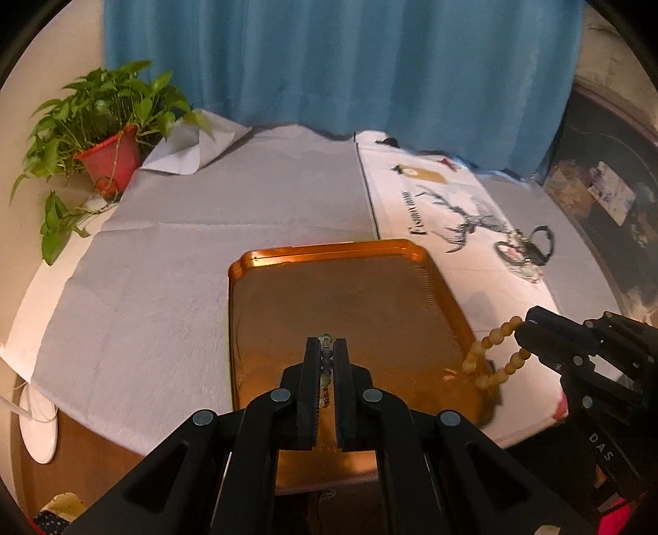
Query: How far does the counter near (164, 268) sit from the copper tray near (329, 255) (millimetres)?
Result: About 221 mm apart.
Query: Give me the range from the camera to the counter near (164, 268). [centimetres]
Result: The depth is 28.6 cm.
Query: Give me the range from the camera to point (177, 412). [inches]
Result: That's 7.2 in.
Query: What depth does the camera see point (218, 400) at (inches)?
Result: 7.8 in.
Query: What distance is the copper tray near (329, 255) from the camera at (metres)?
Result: It's about 0.314 m away.
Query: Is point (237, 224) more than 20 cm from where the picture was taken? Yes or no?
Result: yes
